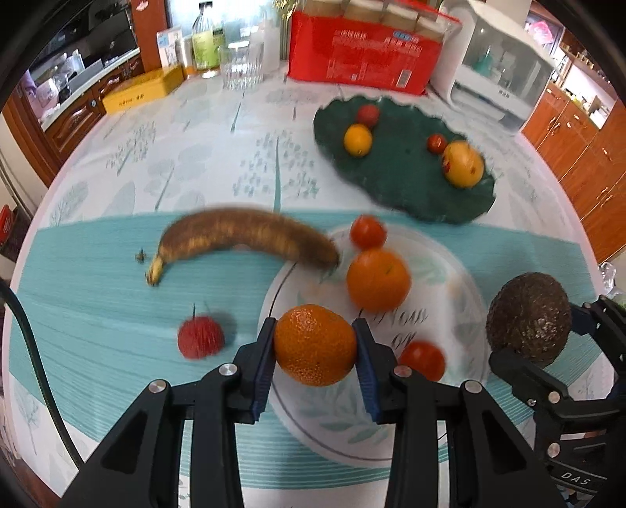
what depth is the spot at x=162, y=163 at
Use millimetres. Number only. 235
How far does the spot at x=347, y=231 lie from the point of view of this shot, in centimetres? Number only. 20.7
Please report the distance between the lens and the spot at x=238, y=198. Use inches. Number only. 8.5
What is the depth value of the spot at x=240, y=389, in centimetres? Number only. 7.3
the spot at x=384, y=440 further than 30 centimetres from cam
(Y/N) N
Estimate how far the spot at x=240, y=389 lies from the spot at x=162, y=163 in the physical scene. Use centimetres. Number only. 28.1
